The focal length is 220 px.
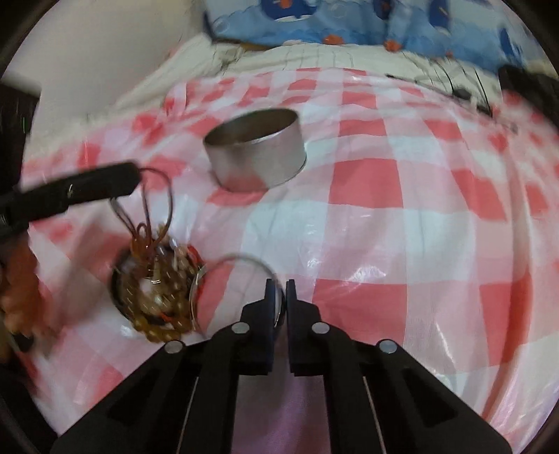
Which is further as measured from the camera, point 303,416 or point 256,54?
point 256,54

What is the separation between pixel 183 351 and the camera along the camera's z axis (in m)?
0.063

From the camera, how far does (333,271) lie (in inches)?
4.91

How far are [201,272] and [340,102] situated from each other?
1.018ft

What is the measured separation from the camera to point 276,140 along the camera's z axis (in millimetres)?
166

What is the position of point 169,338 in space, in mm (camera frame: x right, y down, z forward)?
(-70, 66, 111)

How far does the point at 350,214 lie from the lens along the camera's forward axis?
0.144 metres

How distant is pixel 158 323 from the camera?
4.45 inches

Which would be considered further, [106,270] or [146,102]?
[146,102]

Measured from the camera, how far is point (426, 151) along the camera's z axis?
0.163 meters

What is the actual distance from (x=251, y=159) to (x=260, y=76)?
1.366 ft

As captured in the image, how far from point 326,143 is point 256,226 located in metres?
0.128

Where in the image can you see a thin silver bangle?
(231,265)

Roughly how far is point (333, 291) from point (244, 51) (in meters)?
1.043

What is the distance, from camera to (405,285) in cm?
10.8

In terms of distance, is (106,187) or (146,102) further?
(146,102)

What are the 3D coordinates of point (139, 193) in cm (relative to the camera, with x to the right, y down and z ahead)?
(-15.8, -4.6, 20.1)

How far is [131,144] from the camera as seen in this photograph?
0.285 meters
